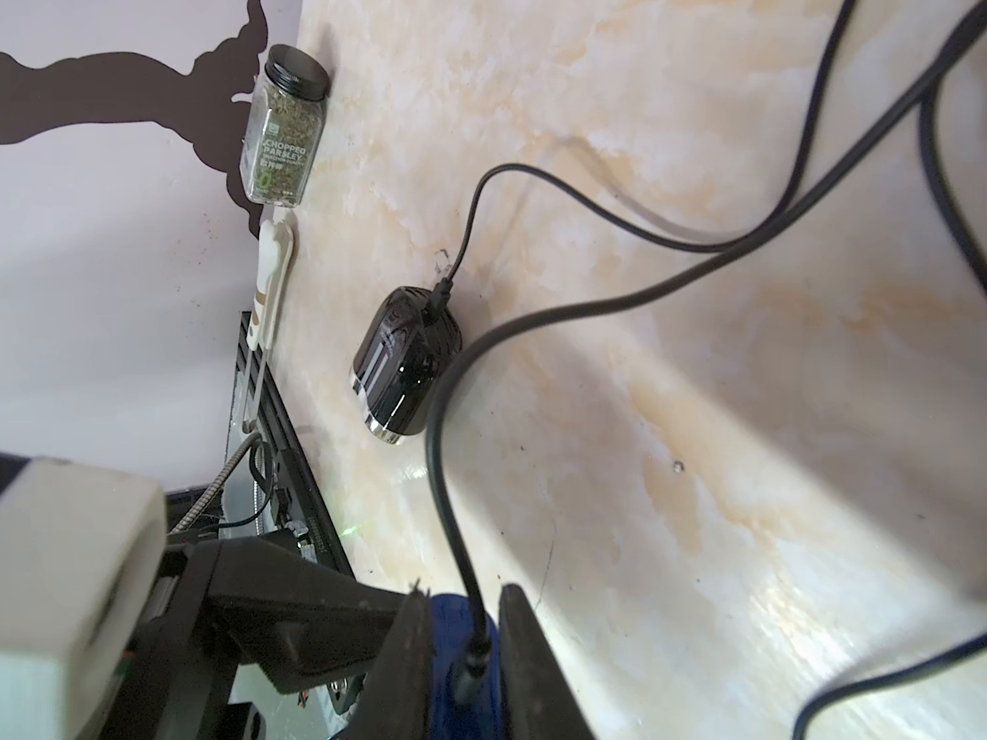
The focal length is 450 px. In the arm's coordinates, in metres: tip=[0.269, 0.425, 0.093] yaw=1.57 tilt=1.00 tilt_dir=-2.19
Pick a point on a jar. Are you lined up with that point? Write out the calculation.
Jar: at (286, 113)
Going straight down, the gripper lands at: (662, 537)
Error right in the image: about -0.259 m
Error up in the image: about 0.227 m
Image right, in the arm's axes = (cos(yaw), sin(yaw)) = (cos(1.57), sin(1.57)) = (0.001, 1.000)
Image up, in the arm's axes = (-sin(yaw), cos(yaw)) = (-1.000, 0.001)
Move = error right * image right + error up * image up = -0.259 * (0.001, 1.000) + 0.227 * (-1.000, 0.001) = (-0.227, -0.259) m
New position = tip + move = (0.269, 0.425) + (-0.227, -0.259) = (0.042, 0.166) m
Distance to move = sqrt((-0.227)^2 + (-0.259)^2) = 0.344 m
Lined up (within 0.02 m)? 0.344 >= 0.02, so no
